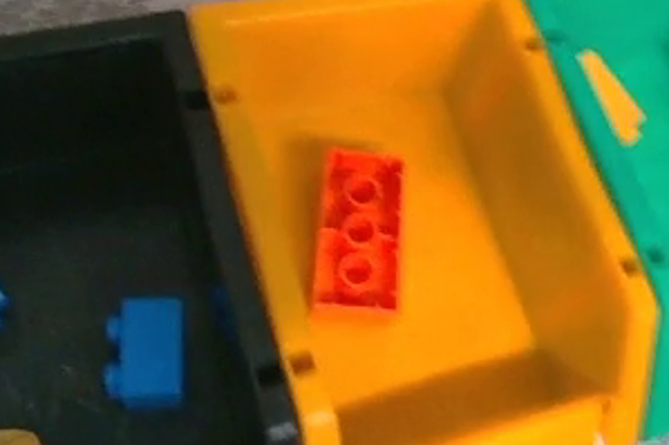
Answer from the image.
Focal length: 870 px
Input: Which half of the photo should I crop off to keep the part of the orange bin at (482, 57), left or right?
Output: Left
Input: Moving sideways, through which edge could the orange bin at (482, 57) leave the frame after the shorter trip: right or left?
Output: Right
